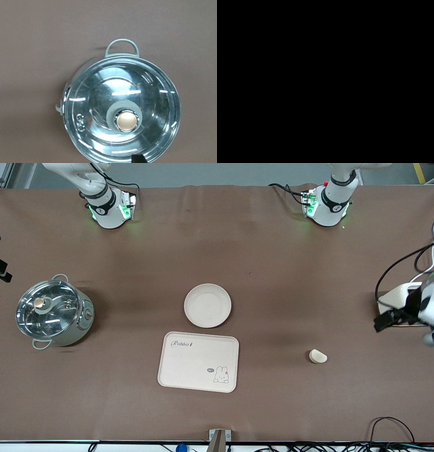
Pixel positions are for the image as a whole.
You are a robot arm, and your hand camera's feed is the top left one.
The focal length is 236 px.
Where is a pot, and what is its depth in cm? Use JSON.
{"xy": [121, 115], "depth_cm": 44.7}
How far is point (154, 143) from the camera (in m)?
0.52
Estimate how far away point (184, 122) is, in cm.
62.2
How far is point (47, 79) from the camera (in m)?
0.62
